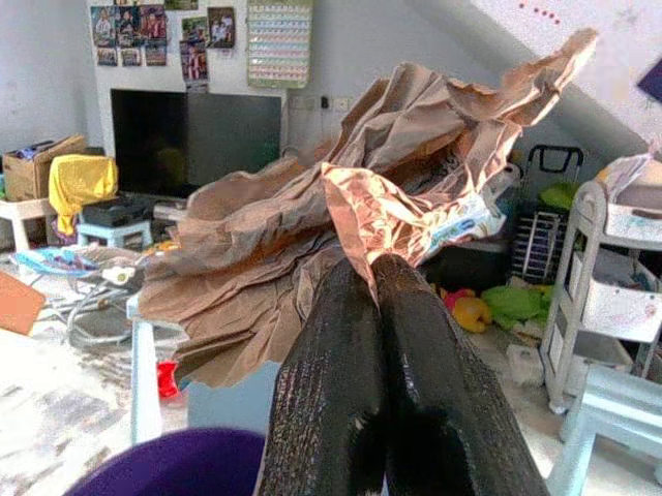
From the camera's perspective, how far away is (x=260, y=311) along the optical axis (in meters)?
0.122

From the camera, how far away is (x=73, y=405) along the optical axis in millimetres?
1314

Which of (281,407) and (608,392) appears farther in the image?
(608,392)

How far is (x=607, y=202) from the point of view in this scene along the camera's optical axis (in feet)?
3.969

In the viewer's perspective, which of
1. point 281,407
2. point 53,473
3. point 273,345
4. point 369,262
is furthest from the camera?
point 53,473

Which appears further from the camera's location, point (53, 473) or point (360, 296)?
point (53, 473)

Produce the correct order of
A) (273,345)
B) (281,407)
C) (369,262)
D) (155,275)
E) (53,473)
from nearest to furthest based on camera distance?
(281,407)
(369,262)
(273,345)
(155,275)
(53,473)

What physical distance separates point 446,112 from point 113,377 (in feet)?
5.333

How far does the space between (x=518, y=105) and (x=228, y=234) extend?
0.090 meters

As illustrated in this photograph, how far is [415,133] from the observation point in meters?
0.121

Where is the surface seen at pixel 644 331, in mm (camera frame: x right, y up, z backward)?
(901, -258, -1209)

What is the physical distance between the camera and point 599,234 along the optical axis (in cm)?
125.2

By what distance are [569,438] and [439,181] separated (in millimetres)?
1215

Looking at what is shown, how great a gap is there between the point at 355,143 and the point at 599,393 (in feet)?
4.161

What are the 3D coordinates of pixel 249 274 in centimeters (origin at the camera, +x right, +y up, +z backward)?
(-2.5, -1.0, -13.0)

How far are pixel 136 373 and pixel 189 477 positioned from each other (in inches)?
27.68

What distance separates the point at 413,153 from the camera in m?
0.122

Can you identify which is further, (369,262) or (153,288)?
(153,288)

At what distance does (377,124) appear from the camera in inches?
4.85

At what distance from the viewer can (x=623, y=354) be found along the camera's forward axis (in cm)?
138.6

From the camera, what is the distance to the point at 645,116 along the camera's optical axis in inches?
50.79

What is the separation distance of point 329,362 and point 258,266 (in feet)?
0.241

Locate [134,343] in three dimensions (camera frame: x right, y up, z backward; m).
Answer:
(-0.512, -0.264, -1.085)
